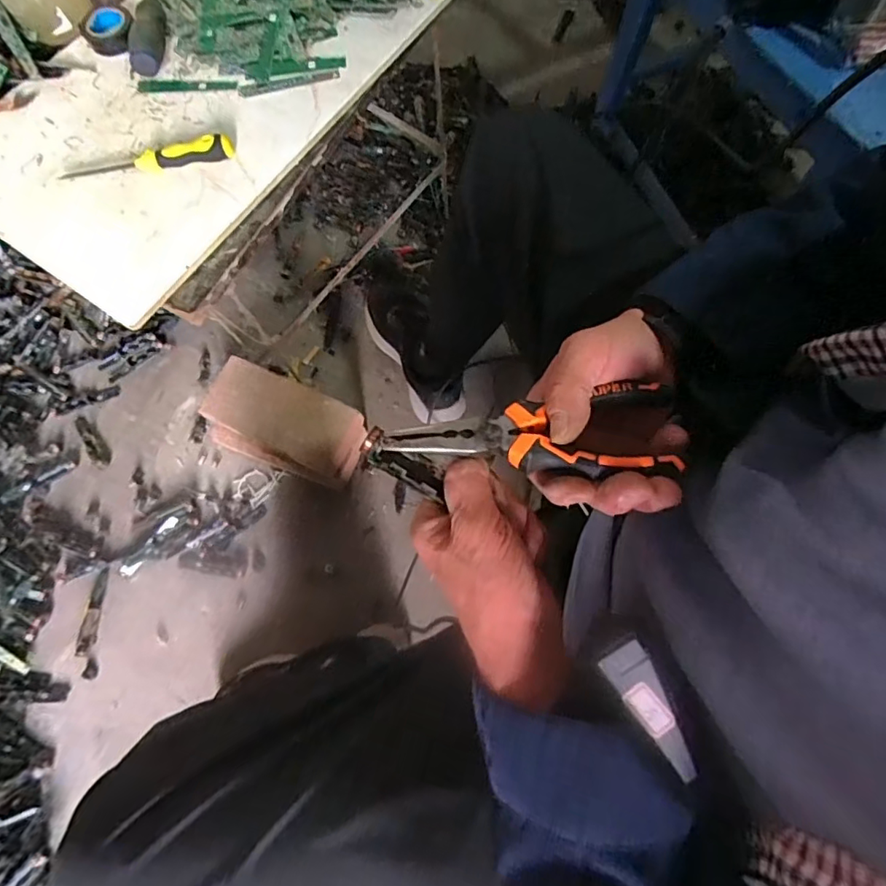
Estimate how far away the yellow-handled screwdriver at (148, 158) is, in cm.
48.2
